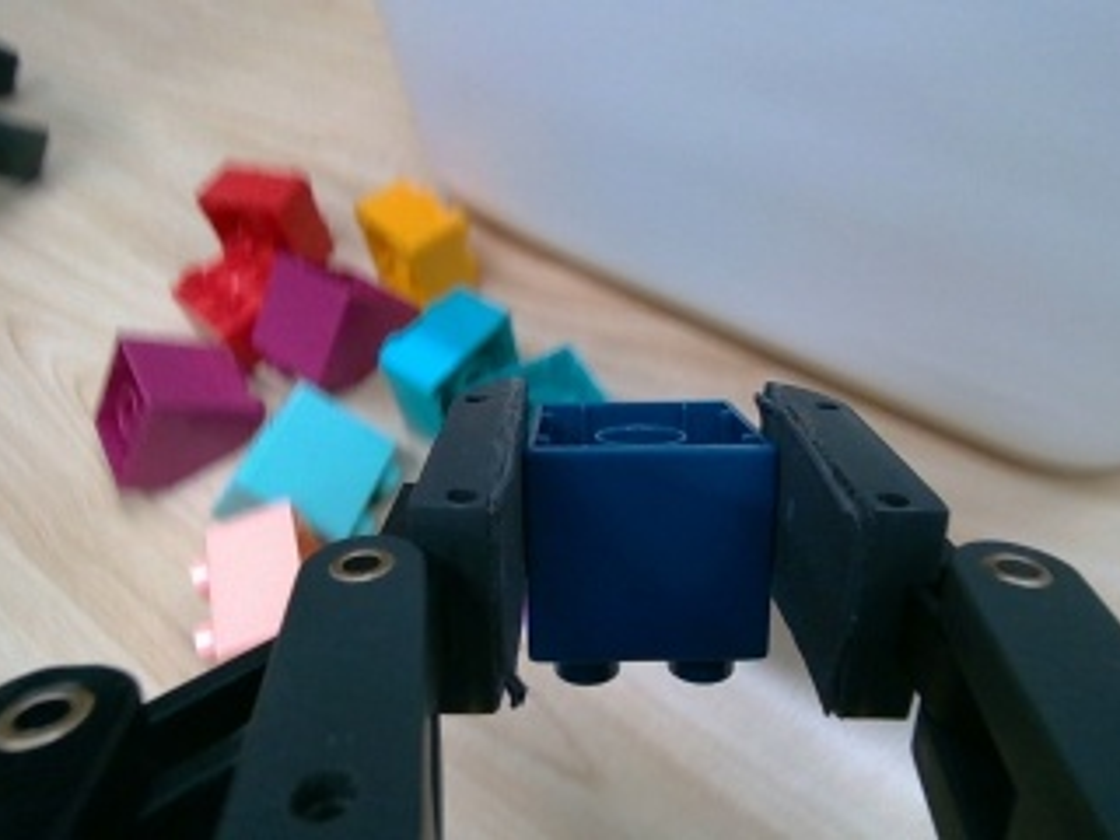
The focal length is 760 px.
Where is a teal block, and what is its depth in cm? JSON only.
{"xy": [320, 463], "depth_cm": 18.5}
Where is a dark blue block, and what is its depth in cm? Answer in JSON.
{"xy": [649, 477], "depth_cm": 9.4}
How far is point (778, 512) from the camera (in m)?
0.096
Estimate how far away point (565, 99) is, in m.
0.188
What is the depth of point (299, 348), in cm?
21.7
